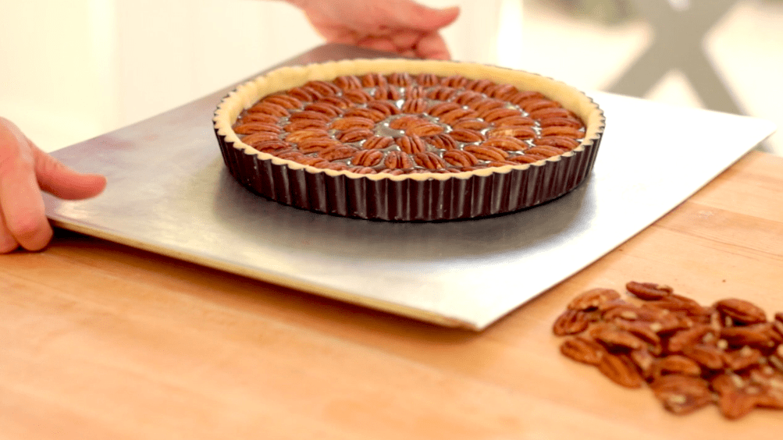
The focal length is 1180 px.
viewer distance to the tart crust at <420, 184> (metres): 0.725
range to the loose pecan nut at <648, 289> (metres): 0.675
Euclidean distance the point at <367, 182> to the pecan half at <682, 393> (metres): 0.235
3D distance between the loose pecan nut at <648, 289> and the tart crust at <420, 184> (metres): 0.152
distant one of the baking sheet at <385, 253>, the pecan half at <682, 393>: baking sheet
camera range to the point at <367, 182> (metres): 0.728
